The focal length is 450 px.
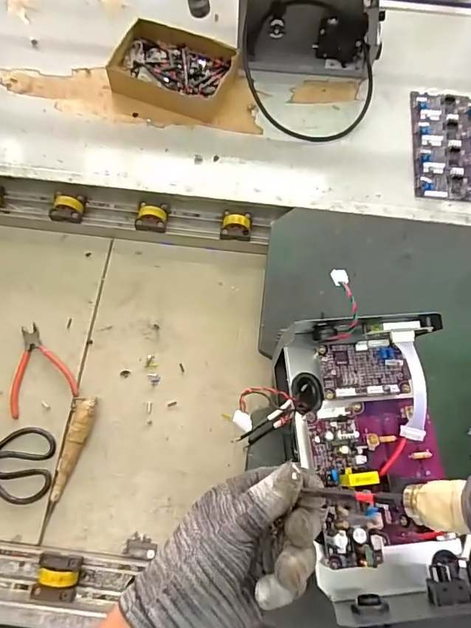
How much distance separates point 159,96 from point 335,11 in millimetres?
354

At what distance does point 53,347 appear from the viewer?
0.73m

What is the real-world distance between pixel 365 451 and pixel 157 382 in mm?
375

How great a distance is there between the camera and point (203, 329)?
0.76 m

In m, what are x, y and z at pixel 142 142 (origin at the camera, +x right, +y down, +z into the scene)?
(-0.166, -0.305, 0.803)

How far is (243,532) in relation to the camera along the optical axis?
299 mm

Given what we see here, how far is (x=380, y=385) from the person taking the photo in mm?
477

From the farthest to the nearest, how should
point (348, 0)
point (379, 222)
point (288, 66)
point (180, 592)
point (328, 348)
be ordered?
point (288, 66)
point (348, 0)
point (379, 222)
point (328, 348)
point (180, 592)

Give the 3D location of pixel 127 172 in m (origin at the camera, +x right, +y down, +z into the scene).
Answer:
(-0.187, -0.245, 0.777)

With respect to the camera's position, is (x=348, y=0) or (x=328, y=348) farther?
(x=348, y=0)

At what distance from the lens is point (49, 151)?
2.605 feet

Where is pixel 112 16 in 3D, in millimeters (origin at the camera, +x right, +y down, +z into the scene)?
(-257, -622, 940)

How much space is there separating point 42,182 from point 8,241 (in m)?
0.12

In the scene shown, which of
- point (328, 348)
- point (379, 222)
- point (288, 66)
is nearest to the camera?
point (328, 348)

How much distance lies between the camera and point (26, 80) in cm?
85.8

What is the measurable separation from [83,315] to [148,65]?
479 mm

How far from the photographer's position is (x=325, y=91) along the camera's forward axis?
2.807ft

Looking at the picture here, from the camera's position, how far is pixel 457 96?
84.9cm

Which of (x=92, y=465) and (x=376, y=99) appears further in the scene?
(x=376, y=99)

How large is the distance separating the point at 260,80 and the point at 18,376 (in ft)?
2.27

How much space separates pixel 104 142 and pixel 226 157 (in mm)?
220

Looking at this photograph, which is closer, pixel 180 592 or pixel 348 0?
pixel 180 592

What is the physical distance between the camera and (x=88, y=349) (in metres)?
0.74
